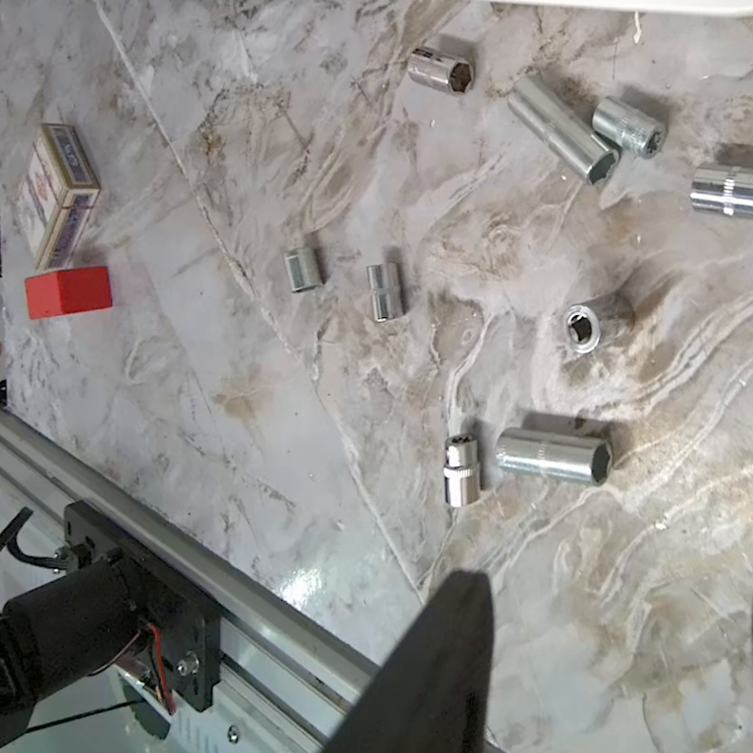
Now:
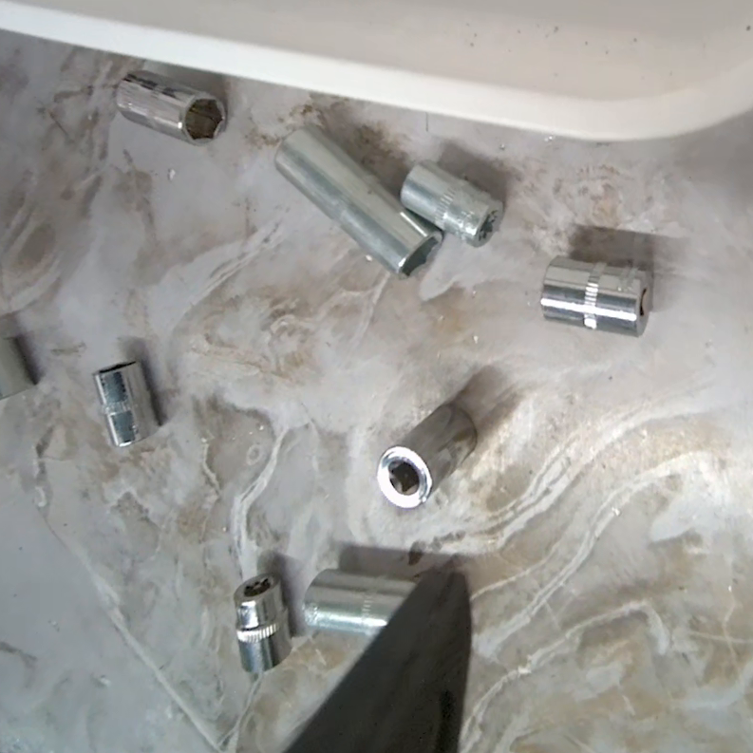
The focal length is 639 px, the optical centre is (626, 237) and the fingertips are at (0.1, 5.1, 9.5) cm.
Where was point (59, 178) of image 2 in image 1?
[358, 130]
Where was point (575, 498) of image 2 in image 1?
[710, 371]
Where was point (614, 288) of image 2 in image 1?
[747, 182]
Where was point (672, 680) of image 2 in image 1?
out of view
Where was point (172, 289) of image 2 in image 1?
[424, 207]
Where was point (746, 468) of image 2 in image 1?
out of view
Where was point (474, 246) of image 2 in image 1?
[643, 159]
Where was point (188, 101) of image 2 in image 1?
[452, 64]
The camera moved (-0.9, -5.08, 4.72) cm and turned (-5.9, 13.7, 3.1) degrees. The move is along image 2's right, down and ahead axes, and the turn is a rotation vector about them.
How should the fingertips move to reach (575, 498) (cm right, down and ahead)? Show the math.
Match in image 1: (710, 371)
Lens distortion: small
Corrected for the turn = (710, 371) rotated by (5.9, -13.7, -3.1) degrees = (562, 302)
Shift in y = 302 - 498 = -196 px
Pixels from centre = 302 - 237 = 65 px
Depth = (focal length * move down - pixels from centre * move ahead) / shift = (639 * (-5.08) - 65 * 4.72) / (-196) = (-3246.12 - 306.8) / (-196) = -3552.92 / (-196) = 18.1 cm
Right of the camera ~ -1.4 cm
Down from the camera ~ 6.9 cm
Offset = (right, down, depth) - fingertips = (-1.4, 6.9, 18.1) - (0.1, 5.1, 9.5) = (-1.5, 1.8, 8.6) cm
Between the fingers? no
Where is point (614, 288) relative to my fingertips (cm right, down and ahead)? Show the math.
Match in image 1: (747, 182)
Lens distortion: small
Corrected for the turn = (747, 182) rotated by (5.9, -13.7, -3.1) degrees = (588, 114)
Shift in y = 114 - 288 = -174 px
Pixels from centre = 114 - 237 = -123 px
Depth = (focal length * move down - pixels from centre * move ahead) / shift = (639 * (-5.08) - (-123) * 4.72) / (-174) = (-3246.12 - (-580.56)) / (-174) = -2665.56 / (-174) = 15.3 cm
Right of the camera = (x - centre x) * depth / focal length = (614 - 626) * 15.3 / 639 = -0.3 cm
Down from the camera = (y - centre y) * depth / focal length = (288 - 237) * 15.3 / 639 = 1.2 cm
Offset = (right, down, depth) - fingertips = (-0.3, 1.2, 15.3) - (0.1, 5.1, 9.5) = (-0.4, -3.9, 5.8) cm
Between the fingers? no
